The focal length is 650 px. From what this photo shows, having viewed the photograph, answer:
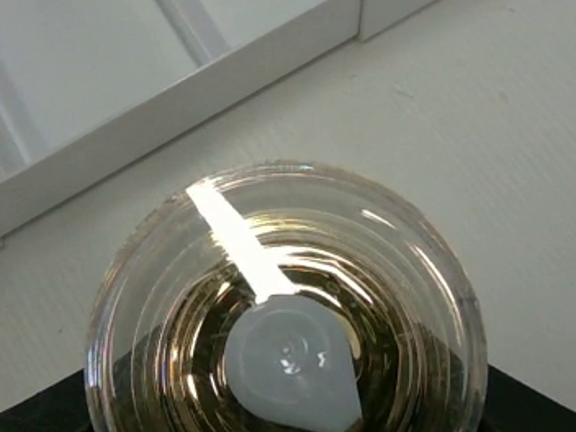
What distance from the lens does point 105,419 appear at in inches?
3.10

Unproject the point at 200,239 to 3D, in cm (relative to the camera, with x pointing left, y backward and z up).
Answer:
(0.9, -7.0, -0.3)

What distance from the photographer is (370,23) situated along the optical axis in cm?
24.6

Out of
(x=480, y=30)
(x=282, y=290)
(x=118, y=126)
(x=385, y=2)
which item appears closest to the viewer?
(x=282, y=290)

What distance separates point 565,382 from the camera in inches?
8.78

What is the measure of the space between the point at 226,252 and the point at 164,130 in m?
0.17

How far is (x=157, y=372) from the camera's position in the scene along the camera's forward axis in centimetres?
7.5

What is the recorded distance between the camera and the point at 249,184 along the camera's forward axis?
0.224 ft

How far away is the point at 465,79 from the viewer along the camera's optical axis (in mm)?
253

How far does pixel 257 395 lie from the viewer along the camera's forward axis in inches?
2.65

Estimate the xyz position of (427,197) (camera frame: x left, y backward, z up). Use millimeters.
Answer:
(-52, -241, 7)

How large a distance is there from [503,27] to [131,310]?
0.23 metres

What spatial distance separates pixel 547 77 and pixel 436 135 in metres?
0.05

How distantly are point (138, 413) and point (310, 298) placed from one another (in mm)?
26

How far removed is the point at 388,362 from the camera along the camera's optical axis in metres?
0.07

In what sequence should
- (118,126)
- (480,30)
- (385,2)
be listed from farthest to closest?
(480,30), (385,2), (118,126)

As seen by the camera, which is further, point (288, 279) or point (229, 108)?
point (229, 108)

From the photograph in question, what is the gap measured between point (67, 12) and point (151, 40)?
0.04 meters

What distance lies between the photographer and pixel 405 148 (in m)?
0.25

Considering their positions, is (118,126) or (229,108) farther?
(229,108)

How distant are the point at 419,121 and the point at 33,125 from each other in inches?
5.88

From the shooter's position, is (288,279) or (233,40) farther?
(233,40)

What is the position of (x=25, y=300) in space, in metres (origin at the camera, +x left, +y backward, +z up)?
(0.096, -0.236, -0.031)
